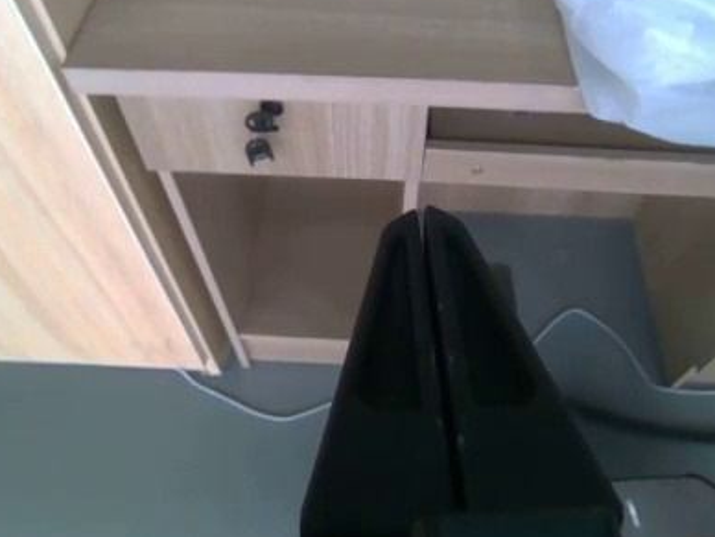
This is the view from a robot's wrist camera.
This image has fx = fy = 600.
Measured from the camera, point [275, 19] is 548 mm away.
Measured from the camera, point [599, 299] is 1214 mm away.
Measured from the camera, point [236, 386] is 1118 mm away.
Measured from the camera, point [277, 525] is 984 mm away.
Measured from the camera, point [128, 176] is 650 mm away.
Measured from the camera, point [496, 58] is 525 mm away.
Point [253, 451] lies at roughly 1052 mm from the camera.
The actual distance between point [128, 176] and point [275, 19] is close to 239 mm.
